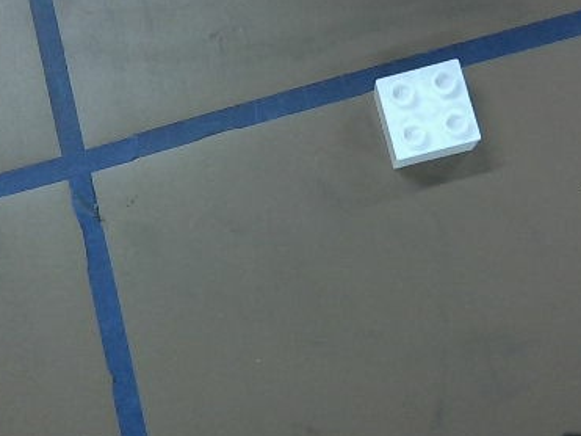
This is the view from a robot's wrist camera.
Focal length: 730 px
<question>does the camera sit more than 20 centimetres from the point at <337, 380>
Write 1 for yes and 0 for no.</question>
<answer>1</answer>
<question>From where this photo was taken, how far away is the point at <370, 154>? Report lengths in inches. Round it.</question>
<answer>11</answer>
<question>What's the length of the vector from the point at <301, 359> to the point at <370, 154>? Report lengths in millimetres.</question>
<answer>84</answer>
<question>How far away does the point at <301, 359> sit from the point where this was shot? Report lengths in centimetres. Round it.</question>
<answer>28</answer>
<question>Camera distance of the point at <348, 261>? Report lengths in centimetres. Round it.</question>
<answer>28</answer>
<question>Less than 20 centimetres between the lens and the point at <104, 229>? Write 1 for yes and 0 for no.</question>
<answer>0</answer>
